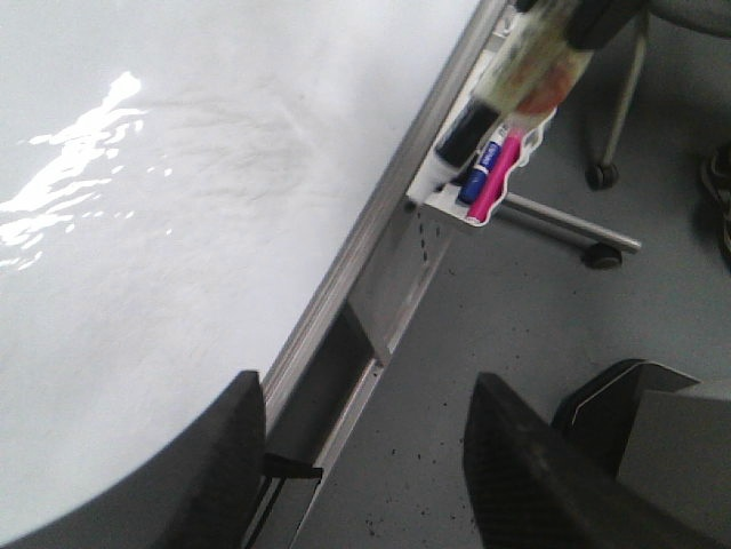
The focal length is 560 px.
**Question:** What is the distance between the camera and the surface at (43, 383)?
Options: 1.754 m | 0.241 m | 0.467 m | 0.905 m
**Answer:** 0.241 m

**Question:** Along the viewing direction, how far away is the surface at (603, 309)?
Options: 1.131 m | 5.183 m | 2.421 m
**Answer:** 1.131 m

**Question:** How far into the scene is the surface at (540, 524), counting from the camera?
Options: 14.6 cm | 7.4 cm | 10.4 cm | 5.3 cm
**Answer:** 7.4 cm

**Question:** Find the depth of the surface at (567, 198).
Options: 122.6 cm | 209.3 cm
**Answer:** 122.6 cm

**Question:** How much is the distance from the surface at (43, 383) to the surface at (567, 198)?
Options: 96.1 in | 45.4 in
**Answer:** 45.4 in

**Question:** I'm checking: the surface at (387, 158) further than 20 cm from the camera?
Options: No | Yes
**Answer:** Yes

